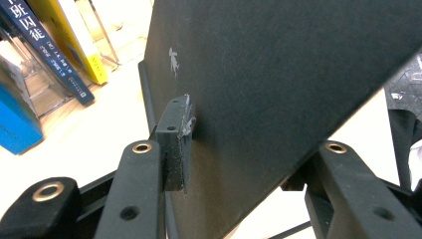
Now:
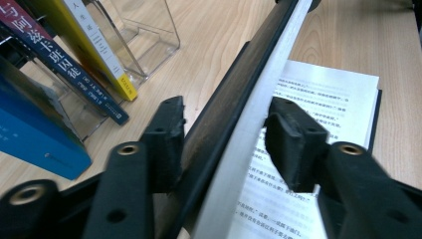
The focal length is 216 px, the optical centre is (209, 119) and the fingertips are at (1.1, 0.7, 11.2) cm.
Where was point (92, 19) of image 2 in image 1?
out of view
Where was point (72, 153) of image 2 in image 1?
[25, 128]
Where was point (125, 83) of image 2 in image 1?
[96, 63]
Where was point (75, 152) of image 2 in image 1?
[29, 127]
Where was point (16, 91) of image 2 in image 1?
out of view
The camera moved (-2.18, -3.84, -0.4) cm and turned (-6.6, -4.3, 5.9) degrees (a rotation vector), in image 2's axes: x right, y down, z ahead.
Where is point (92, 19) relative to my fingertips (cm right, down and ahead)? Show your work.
Same point in image 1: out of view, so can't triangulate
Estimated depth ~ 20.3 cm
Right of the camera ~ -11.2 cm
Down from the camera ~ -9.5 cm
From the fingertips = (right, down, depth) - fingertips = (-11.2, -9.5, 20.3) - (1.1, 0.7, 11.2) = (-12.3, -10.2, 9.1) cm
Between the fingers? no
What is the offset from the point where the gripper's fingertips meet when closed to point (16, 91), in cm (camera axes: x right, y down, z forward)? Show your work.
Same point in image 1: out of view, so can't triangulate
Estimated depth ~ 21.6 cm
Right of the camera ~ -19.6 cm
Down from the camera ~ -2.8 cm
From the fingertips = (right, down, depth) - fingertips = (-19.6, -2.8, 21.6) - (1.1, 0.7, 11.2) = (-20.7, -3.5, 10.4) cm
Between the fingers? no
